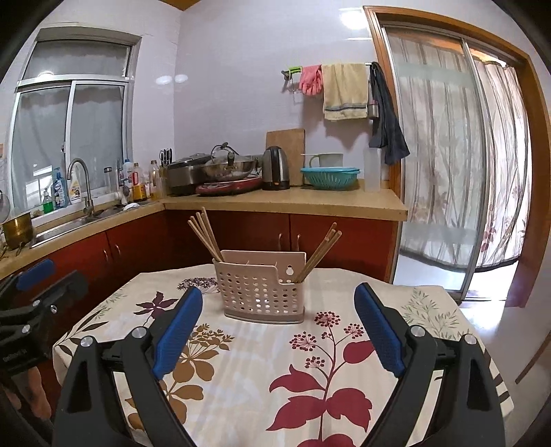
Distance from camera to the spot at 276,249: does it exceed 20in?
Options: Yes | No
Yes
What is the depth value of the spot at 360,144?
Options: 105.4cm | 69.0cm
105.4cm
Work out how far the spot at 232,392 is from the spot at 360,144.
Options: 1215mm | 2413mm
1215mm
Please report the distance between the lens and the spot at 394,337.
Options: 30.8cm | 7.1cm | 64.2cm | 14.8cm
7.1cm
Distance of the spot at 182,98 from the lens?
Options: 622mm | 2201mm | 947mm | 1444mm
1444mm
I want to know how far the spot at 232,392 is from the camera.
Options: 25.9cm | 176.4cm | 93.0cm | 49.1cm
25.9cm
